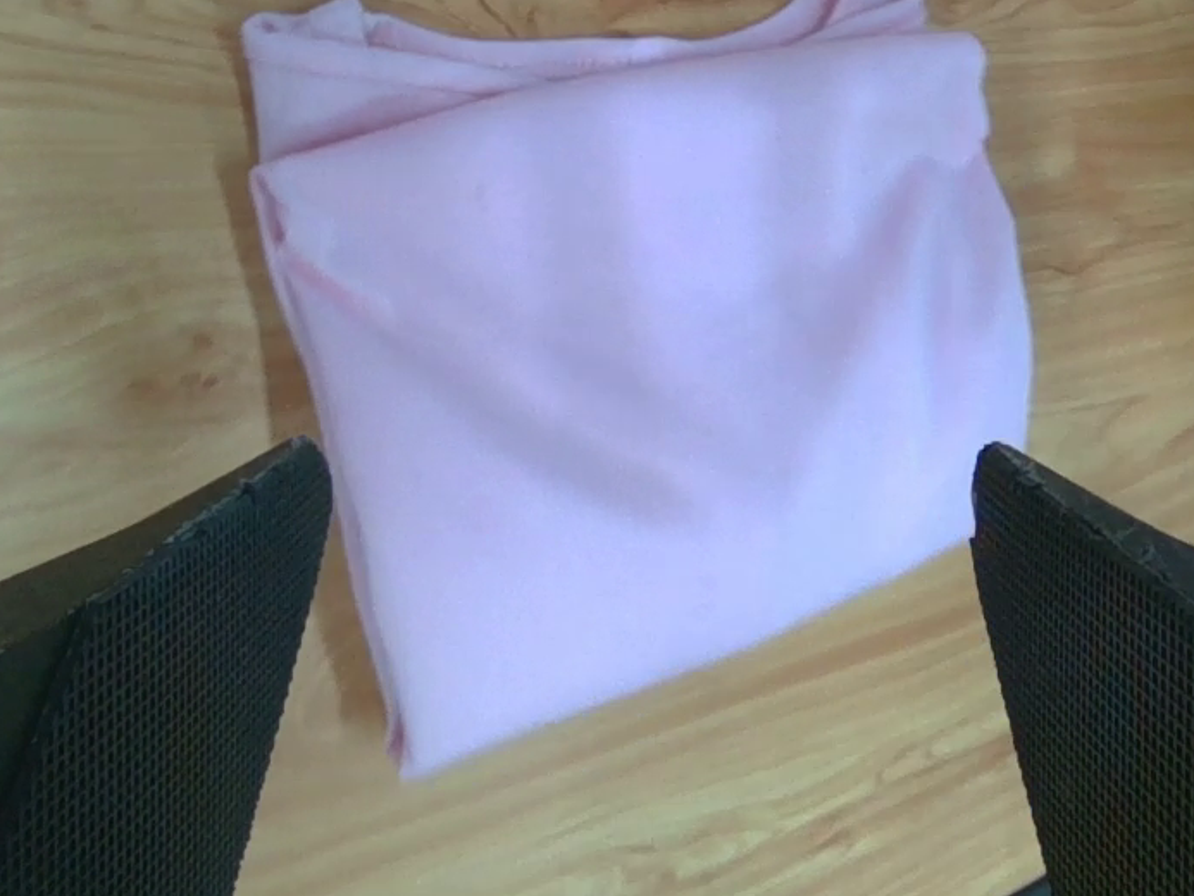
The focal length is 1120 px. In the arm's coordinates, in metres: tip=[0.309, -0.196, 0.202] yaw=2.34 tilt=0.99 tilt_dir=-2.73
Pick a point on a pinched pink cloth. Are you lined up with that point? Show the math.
Pinched pink cloth: pixel (648, 259)
Where the gripper would land if lowered straight down: (355, 405)
Gap right in the image ≈ 0.091 m
Gap up in the image ≈ 0.043 m
Image right, in the arm's axes = (cos(yaw), sin(yaw)) = (cos(2.34), sin(2.34)) = (-0.696, 0.718)
Image up, in the arm's axes = (-sin(yaw), cos(yaw)) = (-0.718, -0.696)
Move = gap right × image right + gap up × image up = 0.091 × (-0.696, 0.718) + 0.043 × (-0.718, -0.696) = (-0.094, 0.035) m
Goal = tip + move = (0.309, -0.196) + (-0.094, 0.035) = (0.215, -0.161) m
Length of the move = √((-0.094)² + 0.035²) = 0.100 m
Lined up (within 0.02 m)? 0.100 ≥ 0.02, so no
